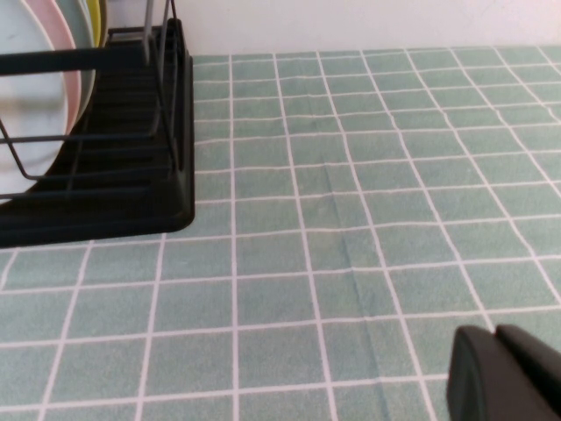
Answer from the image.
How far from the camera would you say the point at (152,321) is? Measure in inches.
Approx. 12.9 inches.

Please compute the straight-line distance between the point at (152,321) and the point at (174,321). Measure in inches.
Approx. 0.6 inches.

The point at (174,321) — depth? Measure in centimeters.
Approx. 32.7 centimeters.

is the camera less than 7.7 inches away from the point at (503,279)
Nope.

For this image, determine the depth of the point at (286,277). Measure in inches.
Approx. 13.9 inches.

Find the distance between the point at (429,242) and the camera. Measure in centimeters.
Approx. 37.6 centimeters.

